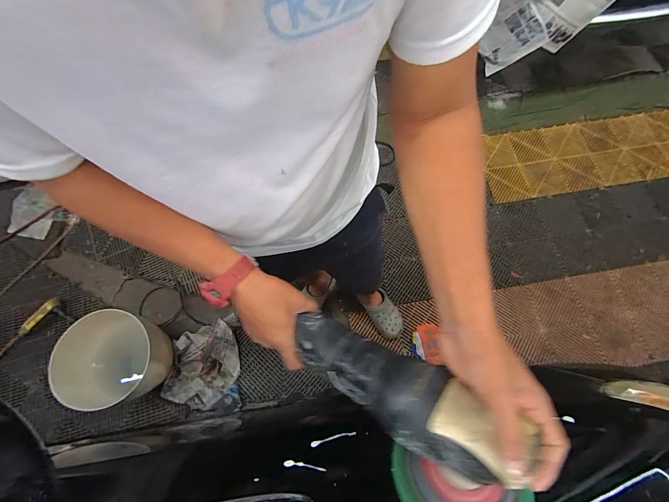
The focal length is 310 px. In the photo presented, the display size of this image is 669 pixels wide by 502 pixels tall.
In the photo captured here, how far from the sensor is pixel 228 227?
0.405m

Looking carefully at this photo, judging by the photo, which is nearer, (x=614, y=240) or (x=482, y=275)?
(x=482, y=275)

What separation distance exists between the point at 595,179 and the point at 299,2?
194.1cm

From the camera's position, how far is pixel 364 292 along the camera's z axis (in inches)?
34.28

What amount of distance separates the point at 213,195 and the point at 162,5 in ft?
0.625

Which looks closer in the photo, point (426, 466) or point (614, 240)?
point (426, 466)

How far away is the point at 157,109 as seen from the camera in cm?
23.8

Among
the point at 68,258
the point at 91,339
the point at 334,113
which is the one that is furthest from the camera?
the point at 68,258

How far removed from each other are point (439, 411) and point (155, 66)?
0.381 metres

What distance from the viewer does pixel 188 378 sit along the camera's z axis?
4.171ft

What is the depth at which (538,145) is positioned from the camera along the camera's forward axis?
64.81 inches

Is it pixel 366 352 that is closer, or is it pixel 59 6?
pixel 59 6

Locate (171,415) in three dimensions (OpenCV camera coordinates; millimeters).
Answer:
(-647, 653, 1235)

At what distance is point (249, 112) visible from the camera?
260 mm

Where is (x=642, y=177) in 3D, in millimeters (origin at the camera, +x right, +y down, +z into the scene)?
(1568, -375, 1585)

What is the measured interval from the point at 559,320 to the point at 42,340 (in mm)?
2180

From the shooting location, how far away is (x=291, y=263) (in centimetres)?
72.1

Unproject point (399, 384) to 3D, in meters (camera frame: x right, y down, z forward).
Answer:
(0.071, 0.147, 0.343)

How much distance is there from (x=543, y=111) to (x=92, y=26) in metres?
2.226

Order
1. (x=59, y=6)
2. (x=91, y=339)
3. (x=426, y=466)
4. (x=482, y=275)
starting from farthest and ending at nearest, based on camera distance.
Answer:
(x=91, y=339) > (x=426, y=466) > (x=482, y=275) > (x=59, y=6)

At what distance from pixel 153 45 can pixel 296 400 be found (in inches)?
50.74

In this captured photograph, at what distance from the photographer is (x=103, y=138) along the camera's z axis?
0.251 meters

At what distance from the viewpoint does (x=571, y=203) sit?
1.556 meters
